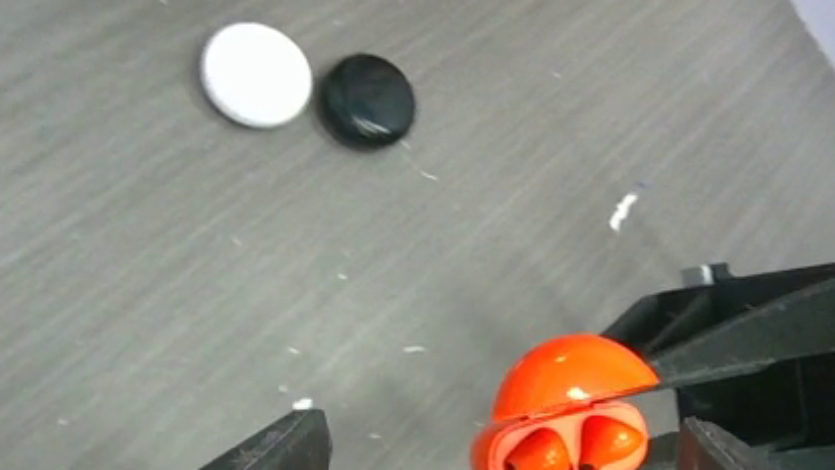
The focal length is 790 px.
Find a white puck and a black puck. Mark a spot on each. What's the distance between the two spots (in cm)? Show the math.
White puck: at (257, 77), depth ~ 36.6 cm
Black puck: at (364, 97), depth ~ 39.0 cm
Gap across the image ~ 4.5 cm
Depth gap = 39.0 - 36.6 = 2.4 cm
Distance = sqrt(gap across the image**2 + depth gap**2) = sqrt(4.5**2 + 2.4**2) = 5.1 cm
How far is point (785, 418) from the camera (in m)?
0.251
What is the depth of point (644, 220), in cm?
49.9
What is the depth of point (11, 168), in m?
0.322
